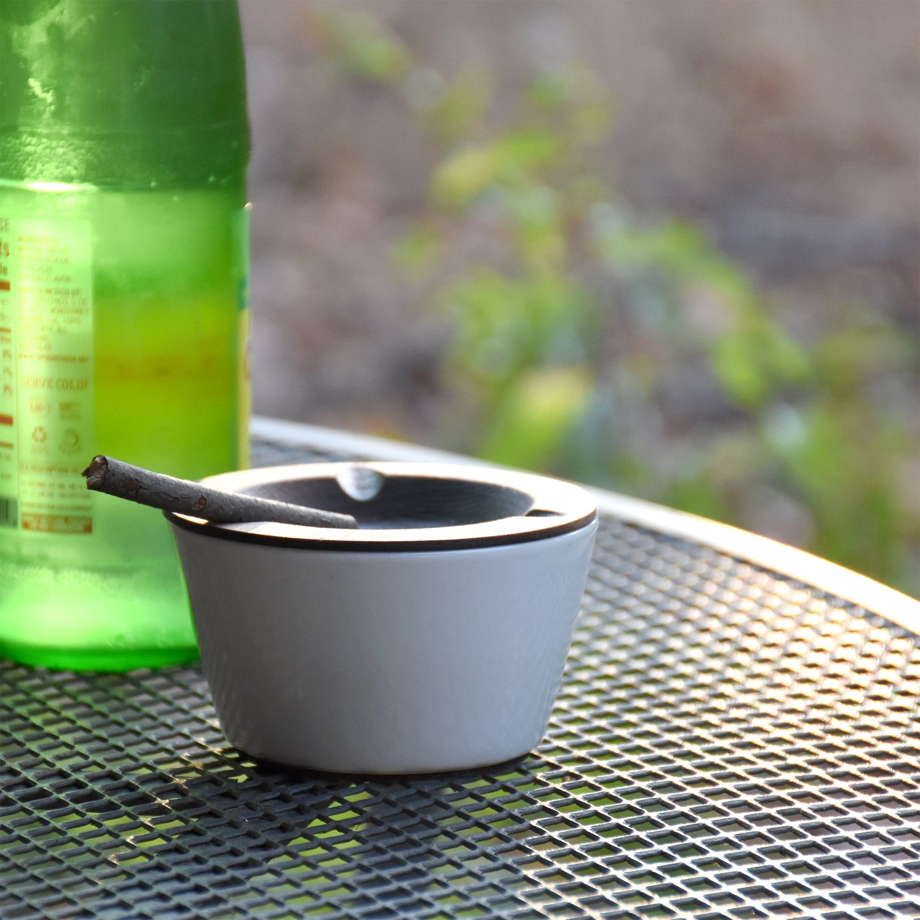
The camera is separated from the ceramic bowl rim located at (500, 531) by 0.519 metres.
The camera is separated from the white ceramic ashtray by 0.515 metres.
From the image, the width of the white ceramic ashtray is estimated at 0.090 metres.
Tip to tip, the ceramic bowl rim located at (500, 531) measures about 0.100 metres.
